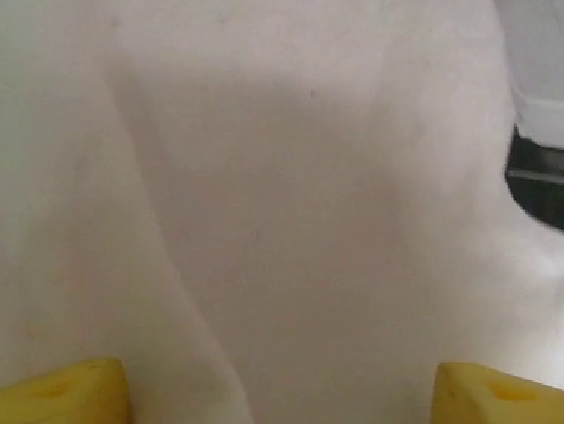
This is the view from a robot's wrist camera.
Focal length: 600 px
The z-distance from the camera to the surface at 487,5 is 0.12 metres.
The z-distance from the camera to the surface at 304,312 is 0.10 metres.
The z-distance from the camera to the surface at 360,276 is 0.10 metres.
